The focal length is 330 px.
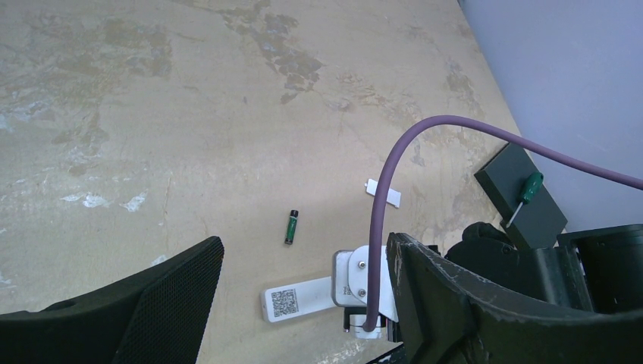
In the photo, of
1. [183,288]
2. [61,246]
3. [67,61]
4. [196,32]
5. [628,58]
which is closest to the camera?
[183,288]

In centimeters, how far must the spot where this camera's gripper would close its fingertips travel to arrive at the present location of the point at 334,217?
29.8

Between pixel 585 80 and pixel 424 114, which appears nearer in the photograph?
pixel 424 114

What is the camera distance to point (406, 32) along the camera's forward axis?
0.674m

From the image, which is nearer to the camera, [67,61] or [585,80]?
[67,61]

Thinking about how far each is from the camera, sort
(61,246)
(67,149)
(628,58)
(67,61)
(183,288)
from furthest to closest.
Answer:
1. (628,58)
2. (67,61)
3. (67,149)
4. (61,246)
5. (183,288)

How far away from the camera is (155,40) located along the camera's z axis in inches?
16.30

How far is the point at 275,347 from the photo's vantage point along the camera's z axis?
357 mm

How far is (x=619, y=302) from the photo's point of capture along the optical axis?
0.193 metres

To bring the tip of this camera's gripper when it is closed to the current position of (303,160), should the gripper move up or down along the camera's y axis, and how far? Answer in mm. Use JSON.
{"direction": "up", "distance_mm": 58}

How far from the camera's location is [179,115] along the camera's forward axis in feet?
1.296

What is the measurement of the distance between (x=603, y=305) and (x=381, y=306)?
0.444 ft

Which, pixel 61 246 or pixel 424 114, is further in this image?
pixel 424 114

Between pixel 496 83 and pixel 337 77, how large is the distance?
460 millimetres

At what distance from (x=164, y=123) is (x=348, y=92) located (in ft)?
0.943

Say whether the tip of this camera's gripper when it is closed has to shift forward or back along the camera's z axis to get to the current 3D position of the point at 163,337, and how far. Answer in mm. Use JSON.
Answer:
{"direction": "back", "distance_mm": 53}

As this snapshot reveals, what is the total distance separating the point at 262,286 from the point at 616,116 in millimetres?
742

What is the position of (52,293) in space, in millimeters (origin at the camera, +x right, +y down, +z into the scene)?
(-244, 97, 287)

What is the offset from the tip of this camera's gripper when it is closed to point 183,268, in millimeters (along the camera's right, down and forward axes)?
(-40, 3, -41)

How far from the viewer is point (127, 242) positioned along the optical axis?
32.6 cm

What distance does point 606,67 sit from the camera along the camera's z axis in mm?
636

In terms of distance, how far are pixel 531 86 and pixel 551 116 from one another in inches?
3.29

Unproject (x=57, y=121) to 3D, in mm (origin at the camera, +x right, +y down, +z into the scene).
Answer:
(-279, -65, 334)

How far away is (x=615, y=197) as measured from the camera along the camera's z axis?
65.9cm

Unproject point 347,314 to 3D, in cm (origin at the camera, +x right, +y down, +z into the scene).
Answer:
(1.6, 9.6, 24.2)

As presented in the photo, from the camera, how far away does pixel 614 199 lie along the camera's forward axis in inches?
26.03
